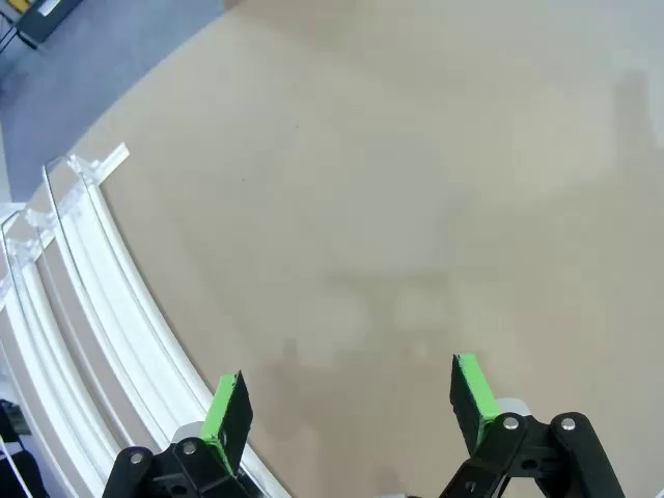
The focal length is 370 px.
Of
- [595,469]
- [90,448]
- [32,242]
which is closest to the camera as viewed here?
[595,469]

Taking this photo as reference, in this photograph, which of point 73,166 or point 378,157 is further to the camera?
point 73,166

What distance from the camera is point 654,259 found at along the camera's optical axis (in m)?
0.22

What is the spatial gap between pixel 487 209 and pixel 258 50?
228 mm

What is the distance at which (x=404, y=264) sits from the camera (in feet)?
0.80

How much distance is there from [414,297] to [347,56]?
0.20 metres

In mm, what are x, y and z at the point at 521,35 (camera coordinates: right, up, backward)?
(155, 198, -251)

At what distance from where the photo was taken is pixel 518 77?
247 mm

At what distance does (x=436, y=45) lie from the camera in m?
0.26

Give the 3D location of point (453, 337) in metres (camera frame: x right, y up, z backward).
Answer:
(0.074, -0.045, -0.234)

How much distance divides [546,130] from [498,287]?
0.418 feet

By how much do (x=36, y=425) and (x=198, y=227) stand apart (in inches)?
11.13

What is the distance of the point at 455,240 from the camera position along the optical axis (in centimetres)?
24.1

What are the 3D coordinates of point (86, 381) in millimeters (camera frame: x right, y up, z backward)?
(-220, -98, -265)

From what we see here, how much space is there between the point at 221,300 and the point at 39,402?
0.24m

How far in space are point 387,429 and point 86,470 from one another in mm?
277

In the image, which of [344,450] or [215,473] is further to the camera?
[344,450]

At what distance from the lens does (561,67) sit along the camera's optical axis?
0.24 m

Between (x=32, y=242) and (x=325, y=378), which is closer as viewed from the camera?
(x=325, y=378)

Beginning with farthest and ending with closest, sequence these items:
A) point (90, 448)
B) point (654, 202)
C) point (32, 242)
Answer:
point (32, 242)
point (90, 448)
point (654, 202)

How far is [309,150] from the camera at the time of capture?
262 mm

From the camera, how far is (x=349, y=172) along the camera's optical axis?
256 millimetres

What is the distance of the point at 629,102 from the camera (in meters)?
0.23
